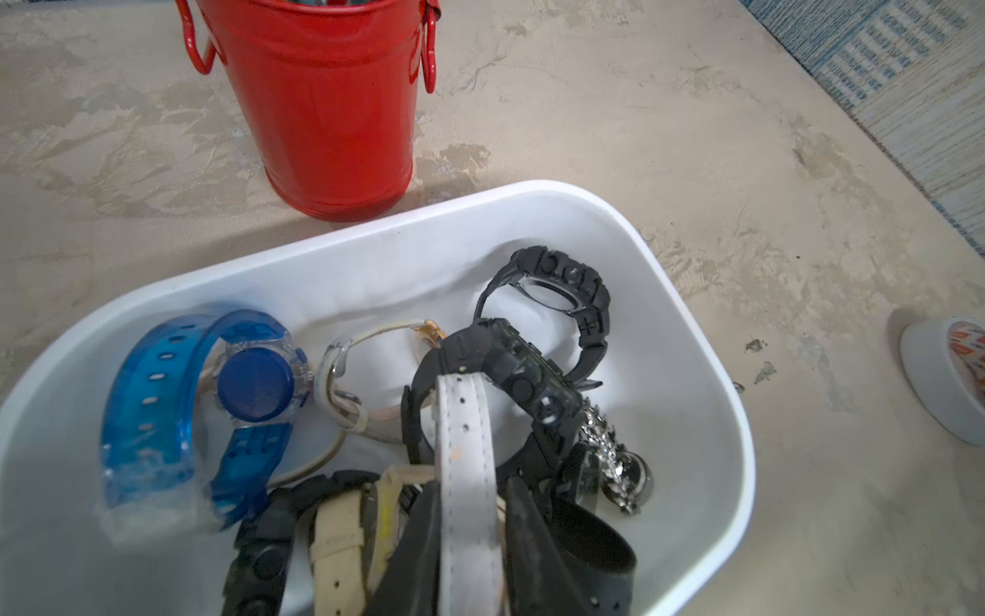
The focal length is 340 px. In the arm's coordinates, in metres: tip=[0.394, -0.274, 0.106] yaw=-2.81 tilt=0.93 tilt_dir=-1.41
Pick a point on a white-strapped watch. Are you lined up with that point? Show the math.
White-strapped watch: at (464, 453)
Going straight down, the gripper lands at: (476, 493)
Offset right in the image ≈ -0.006 m
Offset up in the image ≈ 0.010 m
Image right, in the arm's axes = (cos(yaw), sin(yaw)) = (cos(-2.81), sin(-2.81)) = (-0.946, -0.326)
Image up, in the arm's axes = (-sin(yaw), cos(yaw)) = (0.326, -0.946)
Move = offset right * image right + offset up * image up = -0.006 * (-0.946, -0.326) + 0.010 * (0.326, -0.946) = (0.009, -0.008) m
New position = tip + move = (0.394, -0.274) + (0.009, -0.008) = (0.403, -0.282) m
Length of the move = sqrt(0.009^2 + (-0.008)^2) = 0.012 m
Lined up (within 0.02 m)? 0.012 < 0.02, so yes
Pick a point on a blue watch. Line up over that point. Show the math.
Blue watch: at (256, 378)
Going straight down, the gripper lands at: (476, 493)
Offset right in the image ≈ -0.081 m
Offset up in the image ≈ 0.038 m
Image right, in the arm's axes = (cos(yaw), sin(yaw)) = (cos(-2.81), sin(-2.81)) = (-0.946, -0.326)
Image up, in the arm's axes = (-sin(yaw), cos(yaw)) = (0.326, -0.946)
Move = offset right * image right + offset up * image up = -0.081 * (-0.946, -0.326) + 0.038 * (0.326, -0.946) = (0.089, -0.010) m
New position = tip + move = (0.394, -0.274) + (0.089, -0.010) = (0.483, -0.284) m
Length of the move = sqrt(0.089^2 + (-0.010)^2) = 0.090 m
Lined up before moving (within 0.02 m)? 0.090 >= 0.02, so no
